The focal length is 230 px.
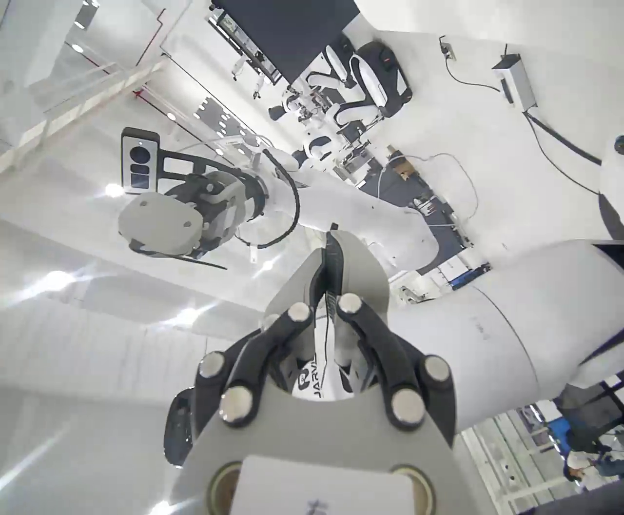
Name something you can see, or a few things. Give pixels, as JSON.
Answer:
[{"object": "zip tie", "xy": [195, 262]}]

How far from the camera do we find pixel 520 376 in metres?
0.33

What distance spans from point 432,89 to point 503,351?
90.81 inches

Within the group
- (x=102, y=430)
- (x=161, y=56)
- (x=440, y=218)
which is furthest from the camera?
(x=161, y=56)

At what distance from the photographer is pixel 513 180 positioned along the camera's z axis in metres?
1.71

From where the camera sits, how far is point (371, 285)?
0.323 feet

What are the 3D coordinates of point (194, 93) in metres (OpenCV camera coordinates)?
(-3.126, -3.685, 5.447)

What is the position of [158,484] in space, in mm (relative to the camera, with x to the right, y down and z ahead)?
(-1690, 2442, 2071)

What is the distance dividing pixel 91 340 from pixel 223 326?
1.76 metres

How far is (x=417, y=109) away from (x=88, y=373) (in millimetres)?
4430

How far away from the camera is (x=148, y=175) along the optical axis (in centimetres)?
23.6

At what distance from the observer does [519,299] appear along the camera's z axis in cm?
35.8

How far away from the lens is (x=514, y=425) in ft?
9.00

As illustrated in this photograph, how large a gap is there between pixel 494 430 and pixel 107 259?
5.42 m

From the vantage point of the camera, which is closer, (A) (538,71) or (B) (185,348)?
(A) (538,71)

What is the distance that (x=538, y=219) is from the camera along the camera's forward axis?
5.575 ft

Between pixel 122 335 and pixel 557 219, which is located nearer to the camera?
pixel 557 219

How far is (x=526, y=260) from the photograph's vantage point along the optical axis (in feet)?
1.29
